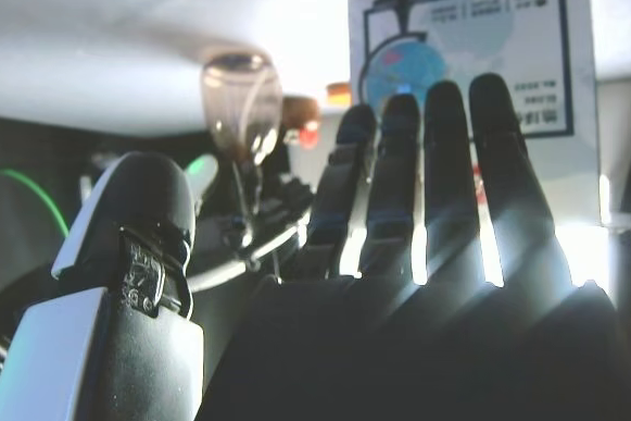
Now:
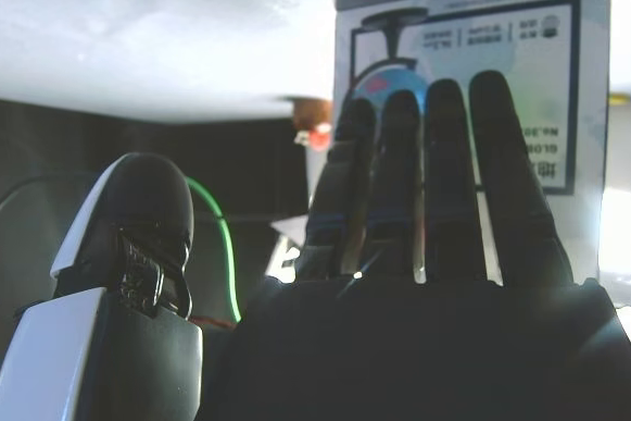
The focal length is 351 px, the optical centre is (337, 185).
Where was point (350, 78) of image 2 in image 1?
[365, 54]
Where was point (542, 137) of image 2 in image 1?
[543, 89]
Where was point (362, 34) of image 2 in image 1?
[374, 13]
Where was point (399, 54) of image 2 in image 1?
[410, 29]
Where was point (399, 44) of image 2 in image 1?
[409, 19]
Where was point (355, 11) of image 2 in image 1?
out of view
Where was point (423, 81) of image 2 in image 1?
[433, 50]
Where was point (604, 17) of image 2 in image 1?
out of view
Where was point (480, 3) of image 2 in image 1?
out of view
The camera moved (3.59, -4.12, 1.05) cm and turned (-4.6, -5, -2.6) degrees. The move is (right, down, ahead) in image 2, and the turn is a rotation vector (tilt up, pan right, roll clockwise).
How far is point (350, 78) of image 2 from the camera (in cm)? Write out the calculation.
Same point in image 1: (365, 54)
Lens distortion: small
Without the rotation = (365, 54) rotated by (4.6, 5, 2.6) degrees = (405, 21)
Shift in y = 21 - 78 = -57 px
Pixels from centre = 21 - 185 = -164 px
Depth = (focal length * move down - pixels from centre * move ahead) / shift = (351 * (-4.12) - (-164) * 1.05) / (-57) = (-1446.12 - (-172.2)) / (-57) = -1273.92 / (-57) = 22.3 cm
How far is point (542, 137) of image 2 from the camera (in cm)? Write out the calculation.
Same point in image 1: (543, 89)
Lens distortion: small
Without the rotation = (543, 89) rotated by (4.6, 5, 2.6) degrees = (598, 62)
Shift in y = 62 - 137 = -75 px
Pixels from centre = 62 - 185 = -123 px
Depth = (focal length * move down - pixels from centre * move ahead) / shift = (351 * (-4.12) - (-123) * 1.05) / (-75) = (-1446.12 - (-129.15)) / (-75) = -1316.97 / (-75) = 17.6 cm
